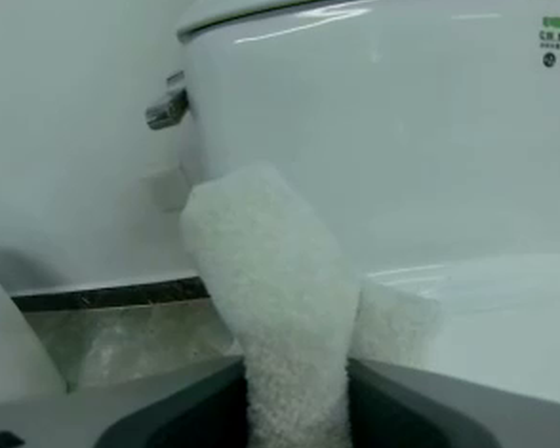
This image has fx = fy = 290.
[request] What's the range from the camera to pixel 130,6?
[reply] 37.8 centimeters
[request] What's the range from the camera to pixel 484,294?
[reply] 19.6 centimeters
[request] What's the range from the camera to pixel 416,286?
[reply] 22.1 centimeters
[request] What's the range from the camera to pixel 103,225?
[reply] 64.2 centimeters
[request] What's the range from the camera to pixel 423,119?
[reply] 16.5 centimeters
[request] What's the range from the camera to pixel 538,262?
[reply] 19.3 centimeters
